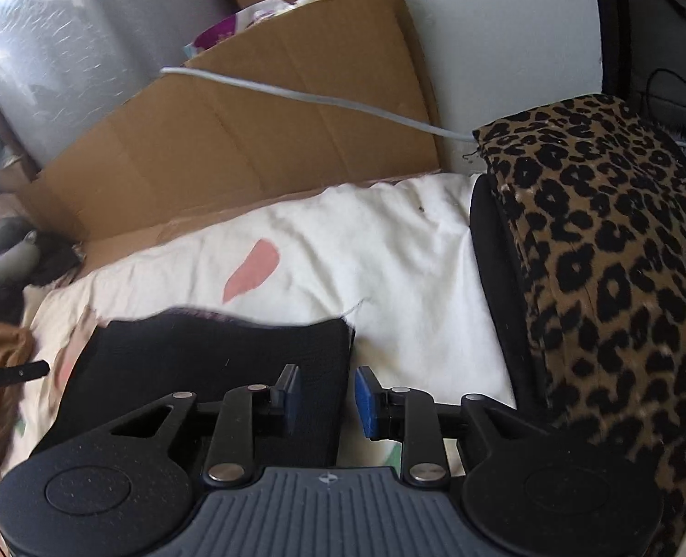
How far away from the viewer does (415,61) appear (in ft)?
0.832

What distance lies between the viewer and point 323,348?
22.1 centimetres

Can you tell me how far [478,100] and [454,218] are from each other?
4.99 inches

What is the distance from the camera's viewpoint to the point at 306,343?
0.733ft

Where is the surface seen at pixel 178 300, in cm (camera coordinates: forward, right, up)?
(32.9, -17.3, -2.2)

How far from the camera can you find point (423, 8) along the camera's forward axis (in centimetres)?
21.9

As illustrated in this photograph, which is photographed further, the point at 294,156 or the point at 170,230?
the point at 170,230

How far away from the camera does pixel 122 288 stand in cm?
38.1

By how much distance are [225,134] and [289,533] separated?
0.399 meters

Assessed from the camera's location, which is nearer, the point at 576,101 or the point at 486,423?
the point at 486,423

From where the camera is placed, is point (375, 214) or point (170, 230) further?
point (170, 230)

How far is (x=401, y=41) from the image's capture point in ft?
0.765

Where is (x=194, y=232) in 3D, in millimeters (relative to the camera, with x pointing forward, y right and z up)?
(409, -192, 61)

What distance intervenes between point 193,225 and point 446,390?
402 millimetres

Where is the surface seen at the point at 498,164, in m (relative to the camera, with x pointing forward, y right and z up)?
(0.208, 0.108, 0.079)

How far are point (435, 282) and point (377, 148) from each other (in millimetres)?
166

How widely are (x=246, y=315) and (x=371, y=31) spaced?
269mm

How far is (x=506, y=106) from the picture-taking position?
0.271 metres

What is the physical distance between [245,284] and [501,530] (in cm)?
29.6

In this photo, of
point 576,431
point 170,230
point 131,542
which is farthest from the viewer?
point 170,230

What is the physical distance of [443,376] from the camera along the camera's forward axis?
0.198m

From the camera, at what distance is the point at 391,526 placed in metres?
0.043

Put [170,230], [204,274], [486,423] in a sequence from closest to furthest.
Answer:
[486,423], [204,274], [170,230]
